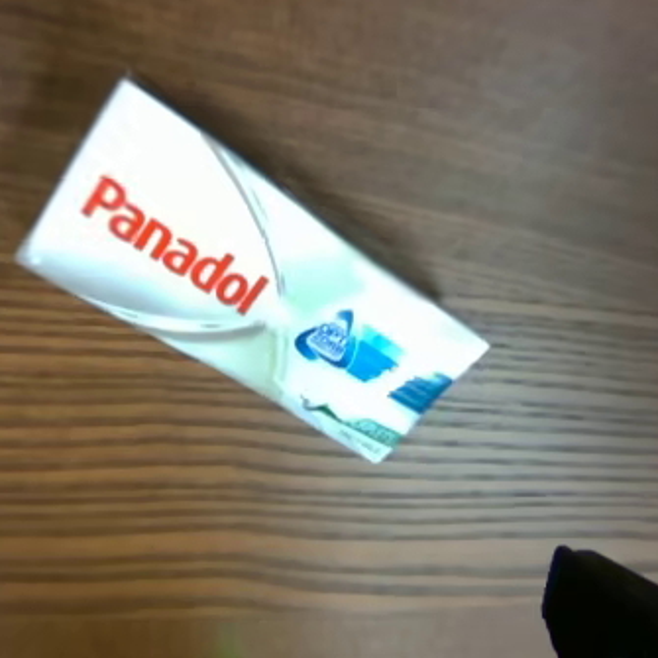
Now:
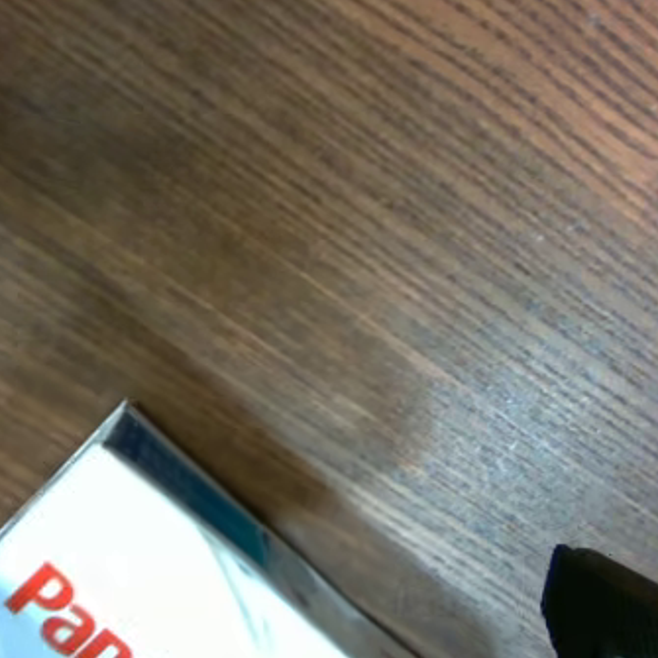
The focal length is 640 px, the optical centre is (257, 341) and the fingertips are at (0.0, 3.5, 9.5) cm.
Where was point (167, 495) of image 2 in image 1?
[180, 116]
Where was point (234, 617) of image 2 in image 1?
[235, 197]
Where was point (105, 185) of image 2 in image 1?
out of view
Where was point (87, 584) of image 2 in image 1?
[132, 188]
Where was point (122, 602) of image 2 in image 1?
[157, 196]
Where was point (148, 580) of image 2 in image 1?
[167, 176]
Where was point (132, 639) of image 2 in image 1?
[169, 223]
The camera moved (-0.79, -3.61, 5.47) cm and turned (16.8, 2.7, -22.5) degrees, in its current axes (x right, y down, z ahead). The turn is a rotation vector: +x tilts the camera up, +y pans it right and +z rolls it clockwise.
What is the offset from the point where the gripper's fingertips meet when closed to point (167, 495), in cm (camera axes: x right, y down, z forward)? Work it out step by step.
Match in image 1: (180, 116)
Lens distortion: small
With the camera's turn undone = (180, 116) rotated by (-16.8, -2.7, 22.5) degrees = (207, 290)
Shift in y = 290 - 495 = -205 px
Pixels from centre = 290 - 341 = -51 px
Depth = (focal length * move down - pixels from centre * move ahead) / shift = (640 * (-3.61) - (-51) * 5.47) / (-205) = (-2310.4 - (-278.97)) / (-205) = -2031.43 / (-205) = 9.9 cm
Right of the camera = (x - centre x) * depth / focal length = (167 - 257) * 9.9 / 640 = -1.4 cm
Down from the camera = (y - centre y) * depth / focal length = (495 - 341) * 9.9 / 640 = 2.4 cm
Offset = (right, down, depth) - fingertips = (-1.4, 2.4, 9.9) - (0.0, 3.5, 9.5) = (-1.4, -1.1, 0.4) cm
Between the fingers? maybe
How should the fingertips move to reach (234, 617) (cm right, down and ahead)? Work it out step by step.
Match in image 1: (235, 197)
Lens distortion: small
With the camera's turn undone = (235, 197) rotated by (-16.8, -2.7, 22.5) degrees = (226, 379)
Shift in y = 379 - 617 = -238 px
Pixels from centre = 379 - 341 = 38 px
Depth = (focal length * move down - pixels from centre * move ahead) / shift = (640 * (-3.61) - 38 * 5.47) / (-238) = (-2310.4 - 207.86) / (-238) = -2518.26 / (-238) = 10.6 cm
Right of the camera = (x - centre x) * depth / focal length = (234 - 257) * 10.6 / 640 = -0.4 cm
Down from the camera = (y - centre y) * depth / focal length = (617 - 341) * 10.6 / 640 = 4.6 cm
Offset = (right, down, depth) - fingertips = (-0.4, 4.6, 10.6) - (0.0, 3.5, 9.5) = (-0.4, 1.1, 1.1) cm
Between the fingers? maybe
